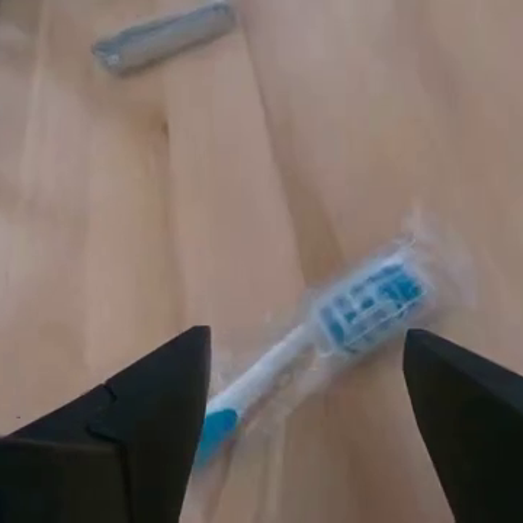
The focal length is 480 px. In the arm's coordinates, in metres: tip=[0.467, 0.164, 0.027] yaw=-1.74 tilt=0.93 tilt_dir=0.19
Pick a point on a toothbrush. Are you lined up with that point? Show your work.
Toothbrush: at (365, 310)
Going straight down, the gripper lands at: (357, 377)
Error right in the picture: about 0.007 m
Error up in the picture: about 0.014 m
Picture right, in the arm's axes = (cos(yaw), sin(yaw)) = (cos(-1.74), sin(-1.74)) = (-0.168, -0.986)
Picture up, in the arm's axes = (-sin(yaw), cos(yaw)) = (0.986, -0.168)
Move = error right * picture right + error up * picture up = 0.007 * (-0.168, -0.986) + 0.014 * (0.986, -0.168) = (0.013, -0.009) m
Target = tip + move = (0.467, 0.164) + (0.013, -0.009) = (0.480, 0.155) m
Length of the move = sqrt(0.013^2 + (-0.009)^2) = 0.016 m
Lined up (within 0.02 m)? 0.016 < 0.02, so yes
